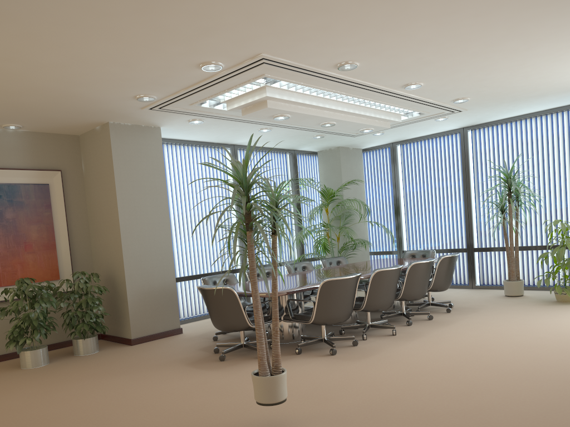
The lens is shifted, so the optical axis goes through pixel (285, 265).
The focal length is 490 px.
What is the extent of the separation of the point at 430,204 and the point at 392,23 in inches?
245

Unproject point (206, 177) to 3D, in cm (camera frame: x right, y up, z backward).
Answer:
(-139, 157, -868)

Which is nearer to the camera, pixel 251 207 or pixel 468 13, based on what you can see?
pixel 251 207

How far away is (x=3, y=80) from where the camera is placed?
4682 millimetres

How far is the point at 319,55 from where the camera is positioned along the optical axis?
15.5 ft

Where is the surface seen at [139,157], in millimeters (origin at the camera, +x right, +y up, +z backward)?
(-2030, 1522, -6871)

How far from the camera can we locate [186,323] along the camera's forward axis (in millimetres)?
8135

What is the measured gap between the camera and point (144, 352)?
20.5ft

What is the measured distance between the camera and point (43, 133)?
6836 millimetres

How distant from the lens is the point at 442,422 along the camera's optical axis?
3.35 meters

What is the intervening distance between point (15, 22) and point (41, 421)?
3073 mm

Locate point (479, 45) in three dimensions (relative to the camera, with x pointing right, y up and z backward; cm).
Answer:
(190, 215, -479)

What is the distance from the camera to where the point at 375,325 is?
245 inches

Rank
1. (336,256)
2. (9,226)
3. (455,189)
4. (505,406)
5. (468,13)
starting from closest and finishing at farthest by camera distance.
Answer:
(505,406), (468,13), (9,226), (455,189), (336,256)

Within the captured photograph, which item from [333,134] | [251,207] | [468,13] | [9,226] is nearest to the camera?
[251,207]

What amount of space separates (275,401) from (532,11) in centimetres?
379

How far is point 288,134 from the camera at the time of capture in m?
8.41

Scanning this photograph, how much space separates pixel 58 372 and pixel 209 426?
284cm

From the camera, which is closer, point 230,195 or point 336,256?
point 230,195

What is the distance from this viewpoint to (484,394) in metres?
3.81

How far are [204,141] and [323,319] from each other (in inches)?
176

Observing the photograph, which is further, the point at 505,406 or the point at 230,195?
the point at 230,195

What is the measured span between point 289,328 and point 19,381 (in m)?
3.09
